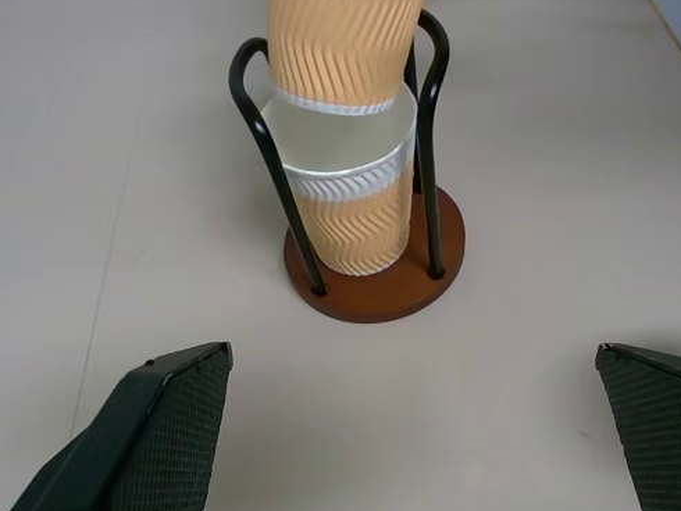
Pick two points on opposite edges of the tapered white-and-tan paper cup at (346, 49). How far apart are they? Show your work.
Real size ≈ 4.9 cm
Edge pixels: (270, 49), (407, 49)
Size in the image = 407 − 270 = 137 px
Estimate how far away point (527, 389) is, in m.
0.269
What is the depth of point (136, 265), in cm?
34.4
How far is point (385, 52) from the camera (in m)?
0.186
